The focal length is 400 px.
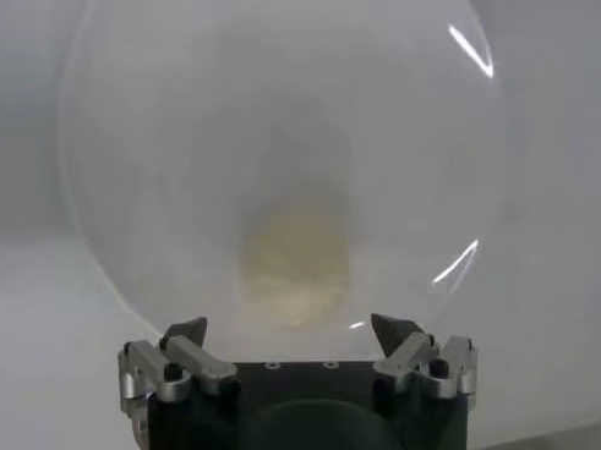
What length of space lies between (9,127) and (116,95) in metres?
0.07

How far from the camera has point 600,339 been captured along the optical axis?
428mm

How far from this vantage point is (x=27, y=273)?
0.795 ft

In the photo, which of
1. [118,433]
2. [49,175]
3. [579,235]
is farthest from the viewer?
[579,235]

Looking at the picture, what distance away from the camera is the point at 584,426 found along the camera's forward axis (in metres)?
0.43

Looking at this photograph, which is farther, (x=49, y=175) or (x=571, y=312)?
(x=571, y=312)

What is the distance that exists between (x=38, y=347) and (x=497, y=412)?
0.40 m

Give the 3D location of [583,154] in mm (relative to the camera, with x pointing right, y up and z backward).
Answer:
(262, 65, -391)

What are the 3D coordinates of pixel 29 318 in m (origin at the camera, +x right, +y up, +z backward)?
(-0.174, -0.060, -0.245)

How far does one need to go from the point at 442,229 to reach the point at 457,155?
59mm

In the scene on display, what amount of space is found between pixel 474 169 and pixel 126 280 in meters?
0.28

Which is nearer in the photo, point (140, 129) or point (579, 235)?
point (140, 129)

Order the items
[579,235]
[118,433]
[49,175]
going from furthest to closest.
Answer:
[579,235], [118,433], [49,175]

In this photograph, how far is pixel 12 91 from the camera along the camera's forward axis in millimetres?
230

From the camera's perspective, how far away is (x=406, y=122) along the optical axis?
0.31 metres

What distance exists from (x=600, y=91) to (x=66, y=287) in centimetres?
47.9

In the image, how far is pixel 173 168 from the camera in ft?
0.85

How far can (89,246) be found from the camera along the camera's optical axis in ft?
0.80

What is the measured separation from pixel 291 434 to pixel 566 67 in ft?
1.31

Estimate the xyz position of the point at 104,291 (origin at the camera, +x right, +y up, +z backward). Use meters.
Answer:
(-0.131, -0.044, -0.259)

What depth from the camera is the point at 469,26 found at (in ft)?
1.00

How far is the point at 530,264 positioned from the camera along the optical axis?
0.39m

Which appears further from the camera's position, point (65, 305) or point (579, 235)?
point (579, 235)
